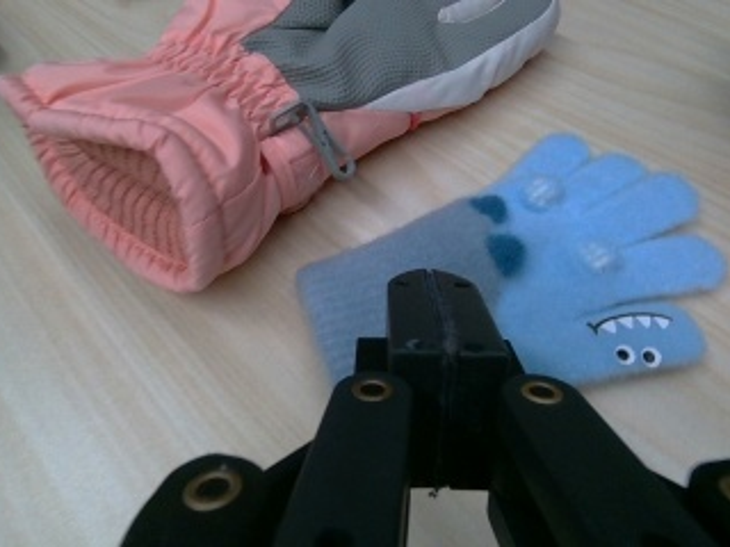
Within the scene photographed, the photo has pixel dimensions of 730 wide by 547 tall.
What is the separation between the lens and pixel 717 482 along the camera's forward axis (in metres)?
0.053

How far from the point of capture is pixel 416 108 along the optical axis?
0.566ft

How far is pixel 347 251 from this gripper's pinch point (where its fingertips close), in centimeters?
5.5

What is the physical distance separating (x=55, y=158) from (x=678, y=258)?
8.10 inches

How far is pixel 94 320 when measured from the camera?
0.159 metres

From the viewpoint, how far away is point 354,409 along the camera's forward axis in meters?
0.065

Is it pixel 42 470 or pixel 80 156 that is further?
pixel 80 156

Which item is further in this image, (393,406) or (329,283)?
(329,283)

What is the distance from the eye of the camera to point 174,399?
5.64 inches

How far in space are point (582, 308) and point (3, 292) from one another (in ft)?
0.608

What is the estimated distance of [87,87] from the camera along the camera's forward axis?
0.142 m

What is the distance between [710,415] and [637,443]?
2.2 cm

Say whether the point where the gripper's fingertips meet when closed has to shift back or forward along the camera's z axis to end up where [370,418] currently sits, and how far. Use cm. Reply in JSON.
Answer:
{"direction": "back", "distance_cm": 4.9}

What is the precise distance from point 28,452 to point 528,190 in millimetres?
169

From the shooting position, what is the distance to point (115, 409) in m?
0.143

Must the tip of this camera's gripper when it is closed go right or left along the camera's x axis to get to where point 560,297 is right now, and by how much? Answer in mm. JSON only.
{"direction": "right", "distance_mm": 46}

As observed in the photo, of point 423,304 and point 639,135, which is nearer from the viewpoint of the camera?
point 423,304

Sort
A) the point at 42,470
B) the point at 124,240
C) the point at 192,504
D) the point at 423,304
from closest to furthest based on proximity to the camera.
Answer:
the point at 192,504
the point at 423,304
the point at 42,470
the point at 124,240

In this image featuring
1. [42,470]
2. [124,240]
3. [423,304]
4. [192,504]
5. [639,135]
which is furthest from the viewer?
[639,135]

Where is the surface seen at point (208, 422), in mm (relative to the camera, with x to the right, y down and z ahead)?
(-43, 42, 139)

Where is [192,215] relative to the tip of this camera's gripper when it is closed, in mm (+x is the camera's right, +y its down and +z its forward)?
(-53, -20, 9)

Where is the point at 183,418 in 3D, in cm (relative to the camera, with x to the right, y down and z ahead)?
(-5.1, 4.1, 14.0)

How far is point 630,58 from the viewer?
0.676 feet

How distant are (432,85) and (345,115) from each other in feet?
0.118

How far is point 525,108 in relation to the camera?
0.195m

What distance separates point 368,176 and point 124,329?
96 millimetres

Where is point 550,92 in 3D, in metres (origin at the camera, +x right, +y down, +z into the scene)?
(0.076, -0.074, 0.199)
